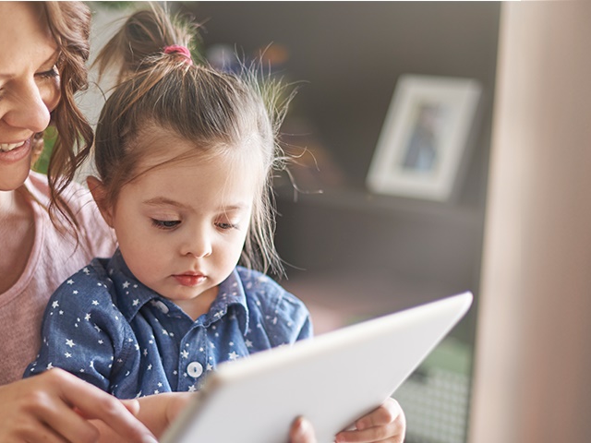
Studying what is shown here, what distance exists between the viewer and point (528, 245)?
1.34 meters

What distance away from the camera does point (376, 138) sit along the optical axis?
2300 millimetres

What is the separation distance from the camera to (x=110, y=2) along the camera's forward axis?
3.01 ft

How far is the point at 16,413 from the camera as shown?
68cm

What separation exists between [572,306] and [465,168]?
1.01 meters

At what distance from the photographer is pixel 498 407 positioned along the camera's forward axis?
1495mm

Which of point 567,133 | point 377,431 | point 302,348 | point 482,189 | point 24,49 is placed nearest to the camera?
point 302,348

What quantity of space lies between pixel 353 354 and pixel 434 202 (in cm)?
157

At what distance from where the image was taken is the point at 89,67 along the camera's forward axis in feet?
2.73

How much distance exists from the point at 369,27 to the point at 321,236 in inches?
24.1

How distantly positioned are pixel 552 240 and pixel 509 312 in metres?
0.18

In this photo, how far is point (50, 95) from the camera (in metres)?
0.79

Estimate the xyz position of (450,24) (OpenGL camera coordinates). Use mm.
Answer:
(399, 510, -2233)

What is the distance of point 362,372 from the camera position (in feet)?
2.38

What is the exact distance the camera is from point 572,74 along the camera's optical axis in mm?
1236

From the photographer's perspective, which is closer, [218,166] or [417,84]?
[218,166]

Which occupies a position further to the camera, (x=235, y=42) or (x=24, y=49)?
(x=235, y=42)

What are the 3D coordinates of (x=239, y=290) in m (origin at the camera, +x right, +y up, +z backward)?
(-0.06, -0.08, -0.94)

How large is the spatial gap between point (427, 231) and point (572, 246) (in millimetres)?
1002

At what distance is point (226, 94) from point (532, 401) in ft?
2.59

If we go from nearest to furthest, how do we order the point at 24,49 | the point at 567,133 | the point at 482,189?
1. the point at 24,49
2. the point at 567,133
3. the point at 482,189

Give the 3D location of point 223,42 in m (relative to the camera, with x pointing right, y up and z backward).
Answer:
(-0.19, 0.47, -2.25)

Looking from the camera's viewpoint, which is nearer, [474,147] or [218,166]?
[218,166]
